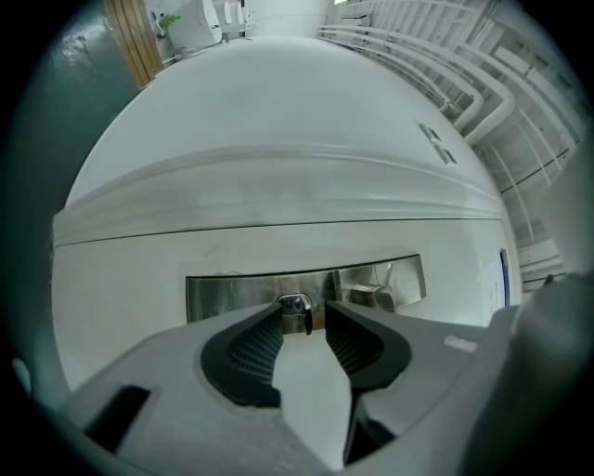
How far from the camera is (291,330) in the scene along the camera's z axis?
0.127 meters

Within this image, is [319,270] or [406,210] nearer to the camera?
[319,270]

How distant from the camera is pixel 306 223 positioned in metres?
0.160

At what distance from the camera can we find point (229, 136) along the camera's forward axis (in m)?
0.165

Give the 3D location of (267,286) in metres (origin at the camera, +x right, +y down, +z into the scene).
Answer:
(-0.030, 0.049, 0.130)

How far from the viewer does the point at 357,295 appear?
5.45 inches

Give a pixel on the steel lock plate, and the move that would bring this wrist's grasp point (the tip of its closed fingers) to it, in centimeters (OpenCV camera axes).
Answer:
(232,293), offset (-7.2, 0.1, 1.3)

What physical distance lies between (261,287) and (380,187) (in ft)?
0.677

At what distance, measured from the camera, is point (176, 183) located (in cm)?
13.7

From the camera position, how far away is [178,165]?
0.465 ft

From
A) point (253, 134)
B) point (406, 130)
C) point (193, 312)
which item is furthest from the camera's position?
point (406, 130)

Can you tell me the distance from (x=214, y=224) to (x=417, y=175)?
1.114 feet

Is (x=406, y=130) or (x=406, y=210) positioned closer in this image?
(x=406, y=210)

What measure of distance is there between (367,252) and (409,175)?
177 millimetres

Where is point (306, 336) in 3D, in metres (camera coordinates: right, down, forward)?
(0.008, 0.104, 0.129)

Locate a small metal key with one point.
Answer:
(295, 312)

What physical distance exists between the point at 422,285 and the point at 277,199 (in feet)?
0.777

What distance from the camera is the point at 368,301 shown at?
0.132 meters

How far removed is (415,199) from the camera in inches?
7.85
